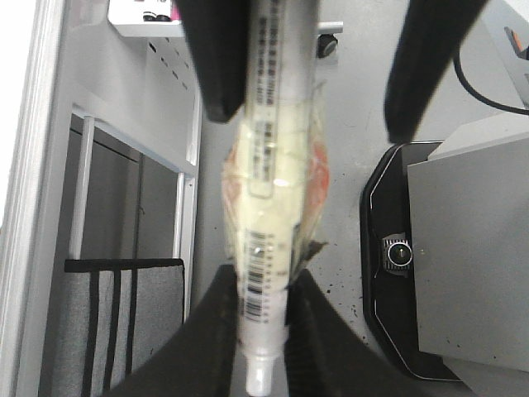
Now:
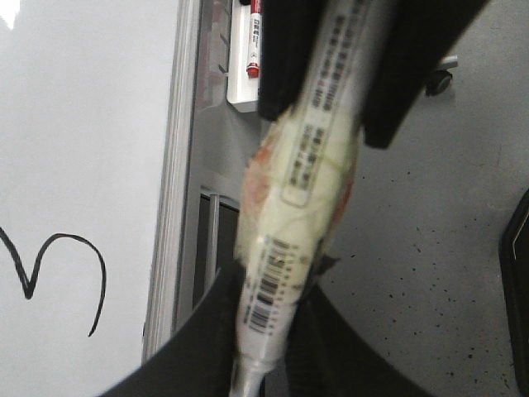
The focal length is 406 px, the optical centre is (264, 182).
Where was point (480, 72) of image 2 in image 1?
[361, 41]
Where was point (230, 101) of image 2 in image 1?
[111, 21]
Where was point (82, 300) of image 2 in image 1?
out of view
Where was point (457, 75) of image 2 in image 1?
[342, 41]
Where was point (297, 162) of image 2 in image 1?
moved
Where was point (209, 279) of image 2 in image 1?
[80, 202]
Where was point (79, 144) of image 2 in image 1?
out of view
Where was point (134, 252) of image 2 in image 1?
out of view
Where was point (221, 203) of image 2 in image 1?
[97, 128]
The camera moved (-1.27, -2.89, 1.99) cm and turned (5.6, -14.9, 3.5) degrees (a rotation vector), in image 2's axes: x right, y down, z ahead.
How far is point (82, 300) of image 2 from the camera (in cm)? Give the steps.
Same point in image 1: out of view, so can't triangulate
Depth: about 25.1 cm
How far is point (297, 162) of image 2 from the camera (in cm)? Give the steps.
Same point in image 1: it moved, so can't triangulate
Depth: about 8.0 cm
